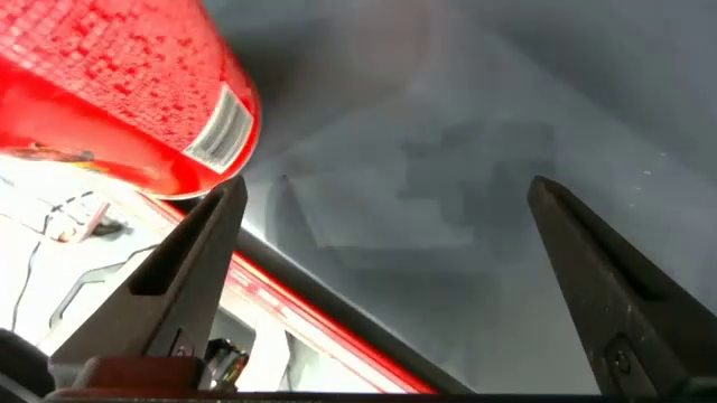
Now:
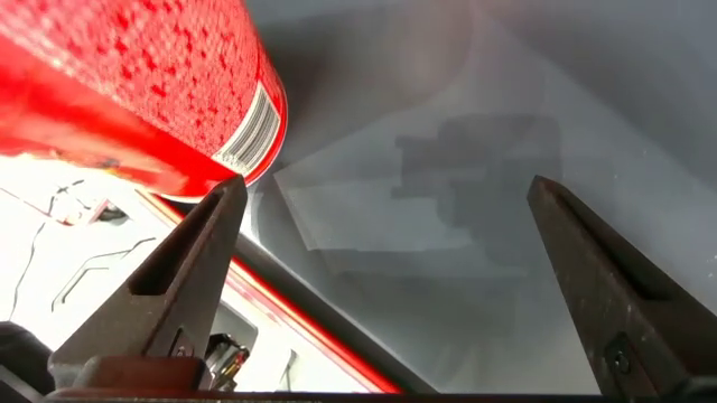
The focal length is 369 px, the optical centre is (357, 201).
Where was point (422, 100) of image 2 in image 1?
[390, 92]
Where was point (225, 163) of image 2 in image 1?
[198, 159]
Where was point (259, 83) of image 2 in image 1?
[224, 84]
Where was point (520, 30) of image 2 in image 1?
[479, 22]
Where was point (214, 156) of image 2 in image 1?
[185, 150]
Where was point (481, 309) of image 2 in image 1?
[455, 288]
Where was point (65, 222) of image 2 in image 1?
[59, 239]
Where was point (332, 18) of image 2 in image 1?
[300, 20]
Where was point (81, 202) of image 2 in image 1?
[74, 218]
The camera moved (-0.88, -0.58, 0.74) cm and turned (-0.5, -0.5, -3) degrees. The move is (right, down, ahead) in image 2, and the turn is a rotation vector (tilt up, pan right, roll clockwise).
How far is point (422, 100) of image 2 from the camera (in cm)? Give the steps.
Same point in image 1: (390, 92)
Lens distortion: small
Corrected for the turn = (390, 92) rotated by (0.5, 0.5, 3) degrees = (399, 90)
Parallax in x = 399 - 422 = -23 px
Pixels from centre = 399 - 357 = 42 px
Depth = (focal length * move right - pixels from centre * move ahead) / parallax = (369 * (-0.88) - 42 * 0.74) / (-23) = (-324.72 - 31.08) / (-23) = -355.8 / (-23) = 15.5 cm
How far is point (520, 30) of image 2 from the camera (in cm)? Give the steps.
Same point in image 1: (479, 22)
Lens distortion: small
Corrected for the turn = (479, 22) rotated by (0.5, 0.5, 3) degrees = (492, 24)
Parallax in x = 492 - 520 = -28 px
Pixels from centre = 492 - 357 = 135 px
Depth = (focal length * move right - pixels from centre * move ahead) / parallax = (369 * (-0.88) - 135 * 0.74) / (-28) = (-324.72 - 99.9) / (-28) = -424.62 / (-28) = 15.2 cm
